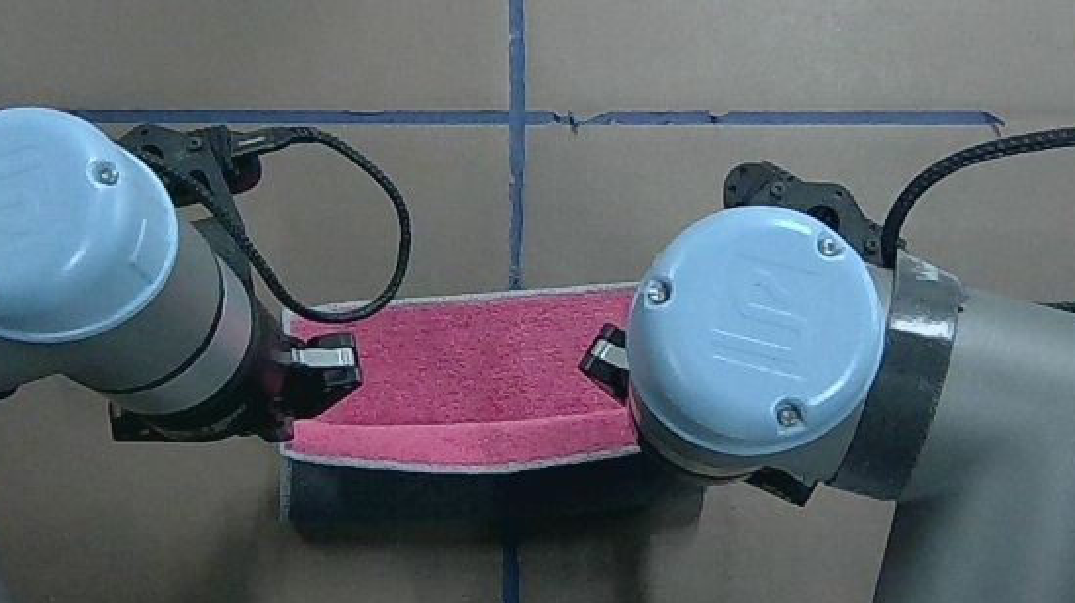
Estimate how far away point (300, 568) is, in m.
0.791
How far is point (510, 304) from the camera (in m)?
0.850
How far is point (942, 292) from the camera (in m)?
0.449
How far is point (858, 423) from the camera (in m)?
0.433
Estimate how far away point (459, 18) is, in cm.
92.7
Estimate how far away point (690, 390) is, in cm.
41.7
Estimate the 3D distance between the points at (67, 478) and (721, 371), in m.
0.531
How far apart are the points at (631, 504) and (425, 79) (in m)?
0.310
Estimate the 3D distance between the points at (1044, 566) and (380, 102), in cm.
58.2
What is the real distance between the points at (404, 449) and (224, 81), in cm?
29.6
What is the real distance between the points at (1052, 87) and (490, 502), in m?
0.462
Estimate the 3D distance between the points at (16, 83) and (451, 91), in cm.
28.5
